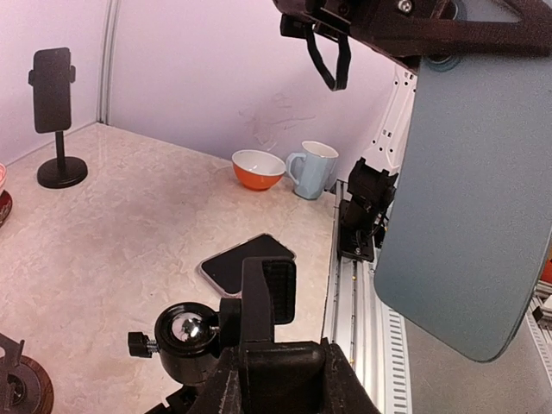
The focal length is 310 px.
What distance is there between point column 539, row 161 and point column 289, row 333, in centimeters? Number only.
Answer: 34.8
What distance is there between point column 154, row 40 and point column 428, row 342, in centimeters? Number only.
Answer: 91.1
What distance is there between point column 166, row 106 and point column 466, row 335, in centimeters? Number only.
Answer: 85.4
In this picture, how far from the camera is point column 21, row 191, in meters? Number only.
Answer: 0.438
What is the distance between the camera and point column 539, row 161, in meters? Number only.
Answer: 0.072
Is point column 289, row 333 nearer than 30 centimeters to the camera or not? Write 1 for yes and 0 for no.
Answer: 0
